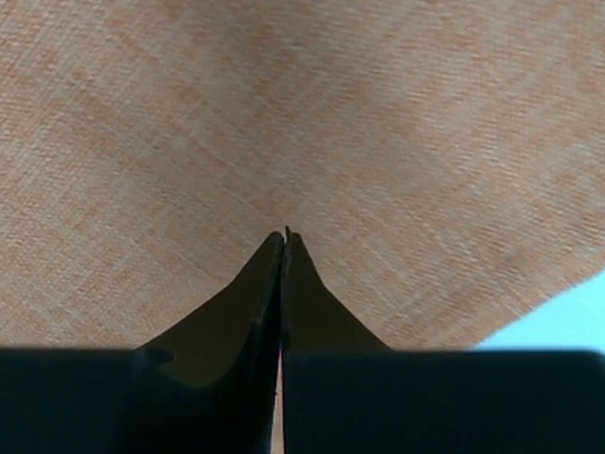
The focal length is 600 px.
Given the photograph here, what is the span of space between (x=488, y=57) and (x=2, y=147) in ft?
0.448

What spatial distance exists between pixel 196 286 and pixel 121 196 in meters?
0.042

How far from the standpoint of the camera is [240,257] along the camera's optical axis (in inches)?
7.74

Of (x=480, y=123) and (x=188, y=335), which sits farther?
(x=480, y=123)

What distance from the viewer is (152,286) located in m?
0.203

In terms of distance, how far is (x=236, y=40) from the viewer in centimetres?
15.1

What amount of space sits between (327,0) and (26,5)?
7.4cm

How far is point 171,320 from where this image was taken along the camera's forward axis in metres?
0.212

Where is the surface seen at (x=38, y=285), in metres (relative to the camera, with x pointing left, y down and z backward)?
(0.088, 0.019, -0.201)

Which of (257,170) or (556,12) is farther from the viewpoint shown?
(257,170)

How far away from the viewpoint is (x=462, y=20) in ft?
0.484

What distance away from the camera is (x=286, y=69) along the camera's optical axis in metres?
0.156

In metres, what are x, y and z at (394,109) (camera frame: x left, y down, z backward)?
(-0.026, -0.033, -0.165)

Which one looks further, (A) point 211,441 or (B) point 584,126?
(B) point 584,126

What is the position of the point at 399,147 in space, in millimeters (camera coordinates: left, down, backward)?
(-28, -23, -173)

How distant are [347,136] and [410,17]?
3.8cm

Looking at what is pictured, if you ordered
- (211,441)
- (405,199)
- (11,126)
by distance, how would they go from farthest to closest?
1. (405,199)
2. (11,126)
3. (211,441)

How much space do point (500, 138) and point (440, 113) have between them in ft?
0.064

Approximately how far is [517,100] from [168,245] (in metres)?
0.114

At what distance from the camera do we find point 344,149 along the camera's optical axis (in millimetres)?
173

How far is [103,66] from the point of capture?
0.505ft

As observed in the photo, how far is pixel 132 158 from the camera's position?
0.172 m

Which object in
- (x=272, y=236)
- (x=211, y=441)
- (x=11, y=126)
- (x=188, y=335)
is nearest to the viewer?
(x=211, y=441)
